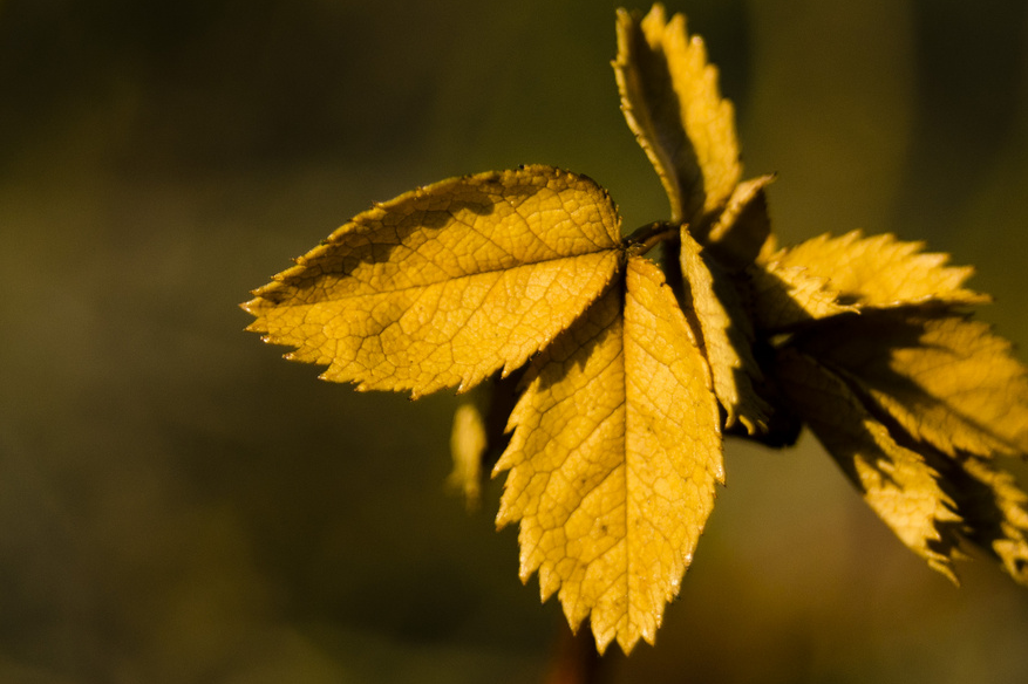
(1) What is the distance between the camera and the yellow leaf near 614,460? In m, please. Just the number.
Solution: 0.080
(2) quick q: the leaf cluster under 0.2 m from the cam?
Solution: yes
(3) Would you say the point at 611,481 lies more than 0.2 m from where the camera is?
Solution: no
